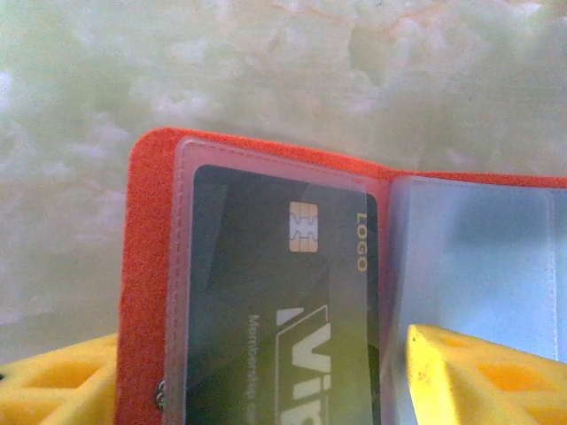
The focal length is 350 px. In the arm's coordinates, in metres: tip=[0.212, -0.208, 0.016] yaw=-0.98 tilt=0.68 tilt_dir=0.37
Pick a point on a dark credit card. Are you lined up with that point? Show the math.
Dark credit card: at (266, 292)
Going straight down, the gripper lands at: (287, 320)
Offset right in the picture: about -0.008 m
Offset up in the picture: about 0.009 m
Picture right, in the arm's axes = (cos(yaw), sin(yaw)) = (cos(-0.98), sin(-0.98)) = (0.557, -0.830)
Picture up, in the arm's axes = (-sin(yaw), cos(yaw)) = (0.830, 0.557)
Move = offset right * picture right + offset up * picture up = -0.008 * (0.557, -0.830) + 0.009 * (0.830, 0.557) = (0.003, 0.012) m
Target = tip + move = (0.212, -0.208) + (0.003, 0.012) = (0.215, -0.196) m
Distance to move = sqrt(0.003^2 + 0.012^2) = 0.012 m
Lined up (within 0.02 m)? 0.012 < 0.02, so yes
